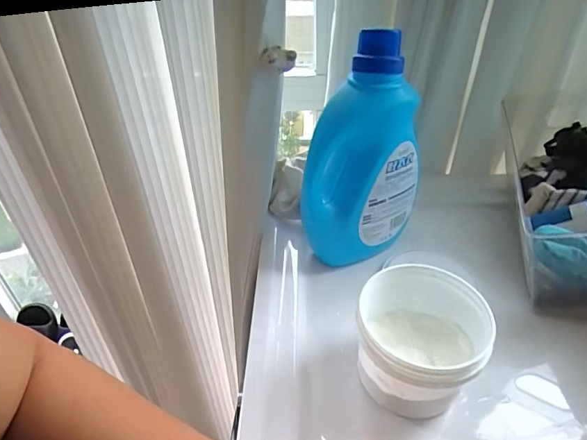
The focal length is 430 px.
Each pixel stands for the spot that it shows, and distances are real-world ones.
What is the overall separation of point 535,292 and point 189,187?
1.606 ft

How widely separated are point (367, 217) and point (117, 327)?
50.2 centimetres

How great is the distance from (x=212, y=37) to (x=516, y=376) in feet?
1.971

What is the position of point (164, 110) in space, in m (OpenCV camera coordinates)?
(-0.172, -0.147, 0.581)

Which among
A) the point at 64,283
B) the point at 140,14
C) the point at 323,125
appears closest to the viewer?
the point at 323,125

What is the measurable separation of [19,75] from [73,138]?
93 millimetres

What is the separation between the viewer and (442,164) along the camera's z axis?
0.781 metres

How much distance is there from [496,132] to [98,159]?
629 millimetres

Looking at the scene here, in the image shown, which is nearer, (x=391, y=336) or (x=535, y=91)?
(x=391, y=336)

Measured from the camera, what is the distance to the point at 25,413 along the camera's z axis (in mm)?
298

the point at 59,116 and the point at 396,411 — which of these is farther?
the point at 59,116

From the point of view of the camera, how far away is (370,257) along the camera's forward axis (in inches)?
23.56

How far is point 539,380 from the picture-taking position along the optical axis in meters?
0.590

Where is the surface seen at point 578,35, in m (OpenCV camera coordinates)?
(0.412, -0.267, 0.598)

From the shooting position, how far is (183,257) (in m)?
0.720

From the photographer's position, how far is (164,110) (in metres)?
0.580

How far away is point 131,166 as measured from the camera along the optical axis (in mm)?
621

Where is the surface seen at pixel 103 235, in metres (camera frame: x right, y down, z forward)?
(-0.293, 0.024, 0.678)

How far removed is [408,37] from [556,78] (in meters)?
0.283

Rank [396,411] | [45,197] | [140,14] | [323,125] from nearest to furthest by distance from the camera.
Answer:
1. [396,411]
2. [323,125]
3. [140,14]
4. [45,197]

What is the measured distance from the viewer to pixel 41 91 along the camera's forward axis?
21.82 inches

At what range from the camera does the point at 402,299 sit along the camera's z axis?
470 millimetres

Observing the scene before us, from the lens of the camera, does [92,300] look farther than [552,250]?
Yes
